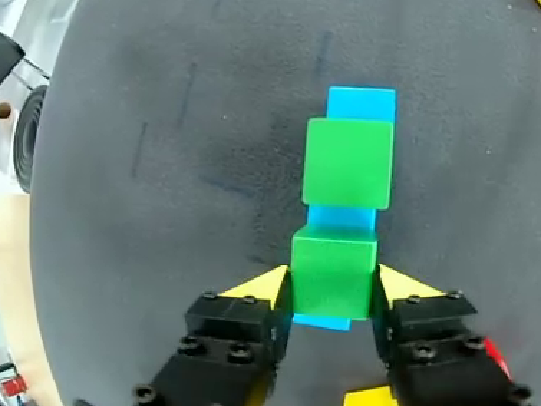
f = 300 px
### If you measured from the camera, would the green cube located at x=335, y=261 or the point at x=297, y=124 be closer?
The green cube located at x=335, y=261, by the look of it.

### camera to the point at x=309, y=238 distance pls
(in inches)
That's 4.1 inches.

### Which object lies further away from the lens, the point at x=269, y=297 or the point at x=502, y=260?
The farther one is the point at x=502, y=260.

### Looking at this photo, what's the depth of the point at x=325, y=303? (in inches)
Around 4.2 inches.

### What's the distance to the point at x=402, y=66 from the camera position? (in inches)
The point at x=402, y=66 sits about 5.6 inches away.

### Estimate the distance from the camera to the point at x=129, y=6. (in inches)
Its depth is about 8.2 inches.

